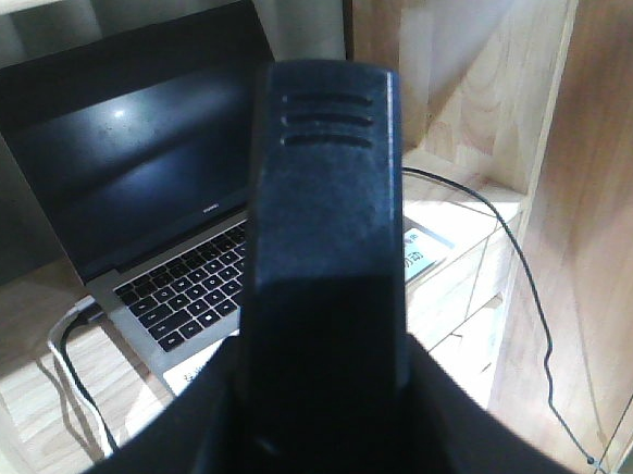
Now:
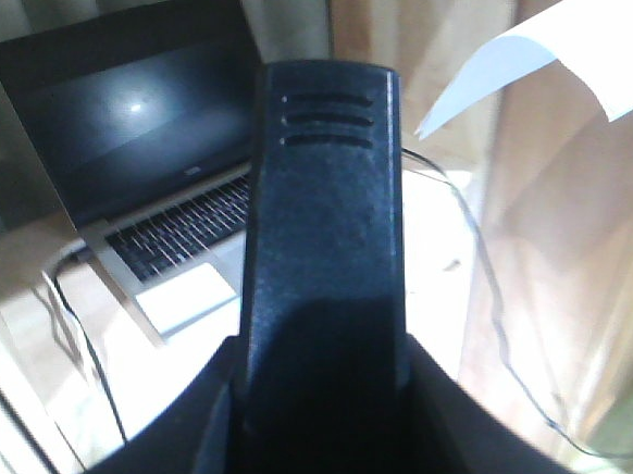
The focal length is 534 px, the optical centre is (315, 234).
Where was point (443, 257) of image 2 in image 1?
[484, 293]
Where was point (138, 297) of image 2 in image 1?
[163, 371]
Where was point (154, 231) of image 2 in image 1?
[174, 283]
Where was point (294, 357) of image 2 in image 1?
on the gripper
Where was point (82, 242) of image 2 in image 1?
[90, 300]
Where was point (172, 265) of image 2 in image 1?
[198, 327]
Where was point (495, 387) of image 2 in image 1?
[526, 420]
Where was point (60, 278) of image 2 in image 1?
[68, 346]
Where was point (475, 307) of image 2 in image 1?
[508, 338]
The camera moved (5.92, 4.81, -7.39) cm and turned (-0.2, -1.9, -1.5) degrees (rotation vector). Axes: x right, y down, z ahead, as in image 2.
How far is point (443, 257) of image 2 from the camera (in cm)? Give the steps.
Same point in image 1: (484, 293)
Lens distortion: small
With the camera's turn undone = (484, 293) rotated by (0.2, 1.9, 1.5) degrees = (502, 296)
Parallax in x = 502 - 443 = 59 px
Pixels from centre = 502 - 315 = 187 px
Depth = (focal length * move right - pixels from centre * move ahead) / parallax = (534 * 5.92 - 187 * (-7.39)) / 59 = (3161.28 - (-1381.93)) / 59 = 4543.21 / 59 = 77.0 cm
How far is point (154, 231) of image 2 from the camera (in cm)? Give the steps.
Same point in image 1: (174, 283)
Lens distortion: small
With the camera's turn undone = (174, 283) rotated by (0.2, 1.9, 1.5) degrees = (192, 277)
Parallax in y = 277 - 231 = 46 px
Pixels from centre = 277 - 234 = 43 px
Depth = (focal length * move down - pixels from centre * move ahead) / parallax = (534 * 4.81 - 43 * (-7.39)) / 46 = (2568.54 - (-317.77)) / 46 = 2886.31 / 46 = 62.7 cm
